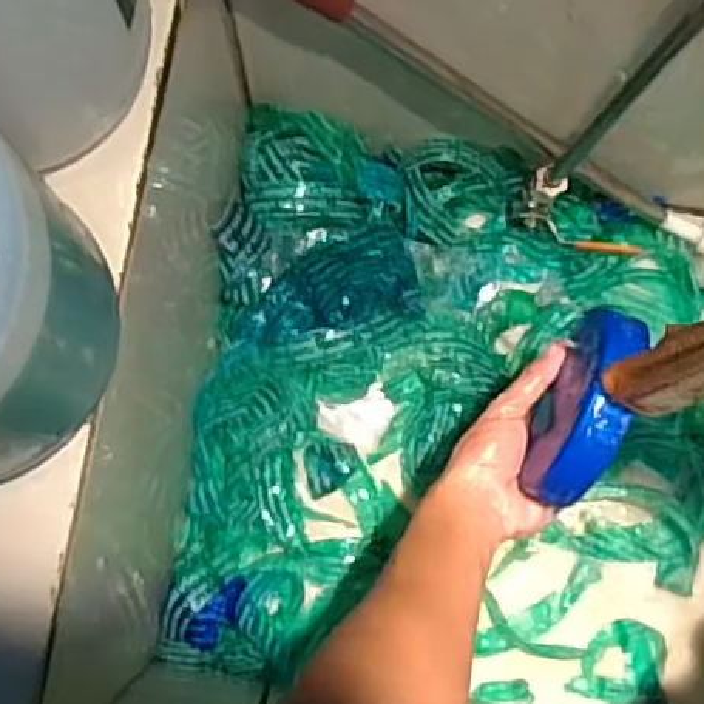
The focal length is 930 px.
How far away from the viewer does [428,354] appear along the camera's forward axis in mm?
817

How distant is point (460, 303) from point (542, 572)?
0.247m

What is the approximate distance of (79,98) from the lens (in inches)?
16.72

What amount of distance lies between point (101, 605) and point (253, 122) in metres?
0.405

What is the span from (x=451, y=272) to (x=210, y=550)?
1.043ft

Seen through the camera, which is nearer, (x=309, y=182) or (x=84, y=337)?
(x=84, y=337)

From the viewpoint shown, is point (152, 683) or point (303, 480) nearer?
point (152, 683)

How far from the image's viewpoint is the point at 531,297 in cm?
84.1

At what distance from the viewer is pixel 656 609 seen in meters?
0.809

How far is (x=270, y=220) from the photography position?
770mm

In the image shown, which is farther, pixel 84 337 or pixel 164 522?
pixel 164 522

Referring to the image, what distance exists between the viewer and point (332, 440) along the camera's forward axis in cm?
81.2

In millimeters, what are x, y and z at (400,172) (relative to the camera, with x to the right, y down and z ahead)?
(42, -154, 797)

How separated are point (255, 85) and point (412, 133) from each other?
0.159 m

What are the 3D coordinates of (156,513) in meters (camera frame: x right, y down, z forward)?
(-0.161, 0.133, 0.771)

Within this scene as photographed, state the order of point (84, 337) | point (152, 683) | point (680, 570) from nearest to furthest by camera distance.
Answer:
point (84, 337) → point (152, 683) → point (680, 570)

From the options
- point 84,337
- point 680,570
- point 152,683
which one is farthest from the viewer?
point 680,570

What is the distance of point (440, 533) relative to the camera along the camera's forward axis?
52.5 cm

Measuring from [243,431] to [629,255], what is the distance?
36.9 cm

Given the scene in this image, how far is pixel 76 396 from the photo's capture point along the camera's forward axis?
1.351ft

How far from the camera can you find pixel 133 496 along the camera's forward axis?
761 mm

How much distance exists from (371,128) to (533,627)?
462 mm

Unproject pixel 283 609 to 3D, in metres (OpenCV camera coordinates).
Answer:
(-0.059, 0.222, 0.805)
